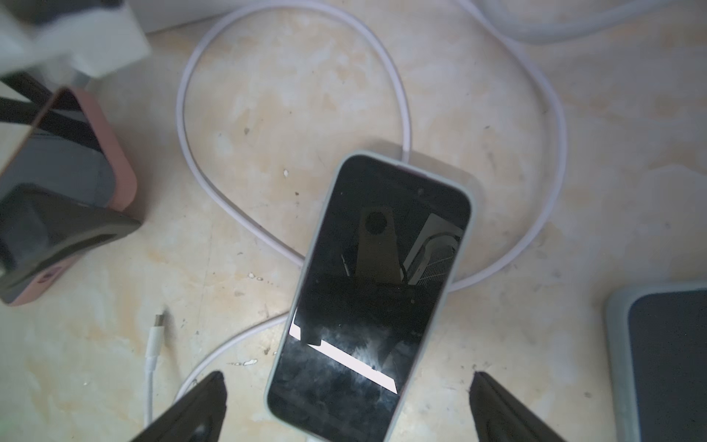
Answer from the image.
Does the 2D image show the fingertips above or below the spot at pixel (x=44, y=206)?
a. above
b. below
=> b.
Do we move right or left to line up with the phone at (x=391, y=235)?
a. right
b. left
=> a.
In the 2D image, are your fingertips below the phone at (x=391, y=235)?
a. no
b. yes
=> b.
